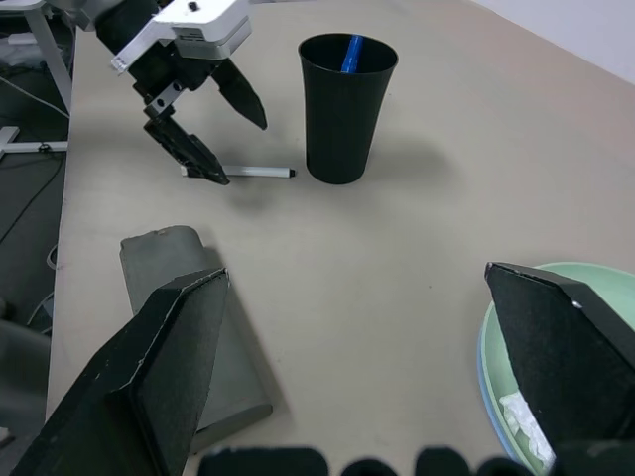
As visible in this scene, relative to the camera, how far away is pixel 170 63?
0.876 feet

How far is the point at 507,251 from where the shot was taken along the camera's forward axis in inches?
12.29

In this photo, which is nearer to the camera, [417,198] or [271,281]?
[271,281]

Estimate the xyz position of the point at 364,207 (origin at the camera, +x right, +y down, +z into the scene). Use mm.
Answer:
(44, -27, 337)

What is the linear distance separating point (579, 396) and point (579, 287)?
0.066 feet

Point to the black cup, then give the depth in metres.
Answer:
[346,106], 0.295 metres

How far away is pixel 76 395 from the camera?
58mm

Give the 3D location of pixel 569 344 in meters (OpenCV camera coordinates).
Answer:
(0.047, 0.019, 0.071)

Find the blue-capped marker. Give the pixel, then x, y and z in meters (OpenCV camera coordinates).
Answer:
(350,53), at (0.031, -0.155, 0.324)

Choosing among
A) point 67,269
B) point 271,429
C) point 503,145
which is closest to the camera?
point 271,429

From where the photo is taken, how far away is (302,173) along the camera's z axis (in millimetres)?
362

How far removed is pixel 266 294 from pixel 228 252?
1.85 inches

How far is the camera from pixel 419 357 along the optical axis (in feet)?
0.797

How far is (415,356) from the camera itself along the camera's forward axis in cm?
24.3

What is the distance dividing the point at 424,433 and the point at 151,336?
0.194 metres

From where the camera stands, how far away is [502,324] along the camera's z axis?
0.096m

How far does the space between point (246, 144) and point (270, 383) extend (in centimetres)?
24.2

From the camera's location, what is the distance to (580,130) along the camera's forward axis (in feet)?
1.460

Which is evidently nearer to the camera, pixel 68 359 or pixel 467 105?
pixel 68 359
